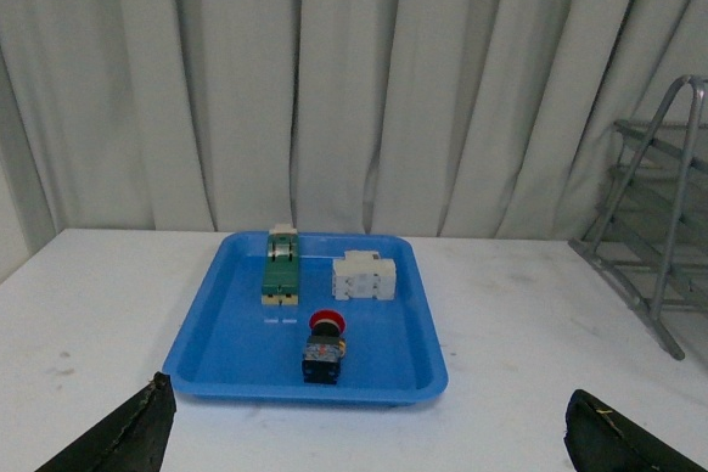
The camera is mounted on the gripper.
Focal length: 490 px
Query: how far is the hand from the blue tray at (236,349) at the finger tips
(in metres) Return JSON.
Result: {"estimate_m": 0.44}
